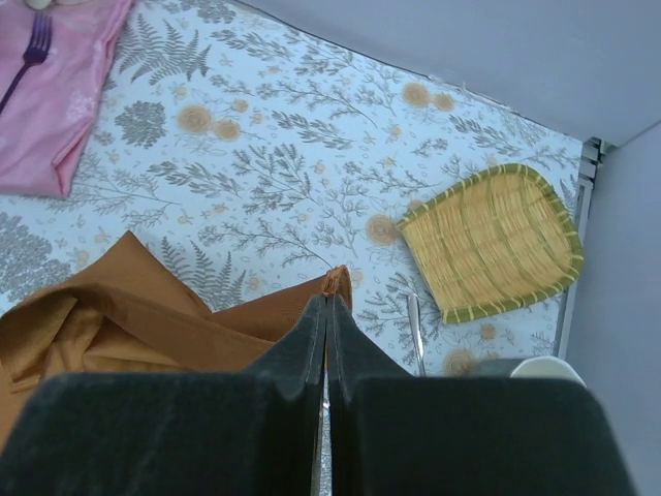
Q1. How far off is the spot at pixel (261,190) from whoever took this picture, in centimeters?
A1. Its depth is about 47.8 cm.

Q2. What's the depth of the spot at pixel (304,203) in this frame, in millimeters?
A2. Looks like 483 mm.

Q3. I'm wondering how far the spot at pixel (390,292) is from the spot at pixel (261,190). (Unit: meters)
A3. Roughly 0.193 m in a straight line.

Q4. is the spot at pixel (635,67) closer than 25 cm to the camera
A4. Nope

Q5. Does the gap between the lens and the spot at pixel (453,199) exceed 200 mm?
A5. Yep

